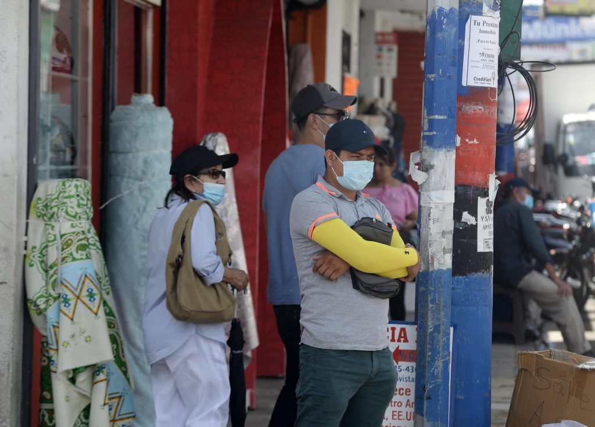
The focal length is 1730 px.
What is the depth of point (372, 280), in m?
6.832
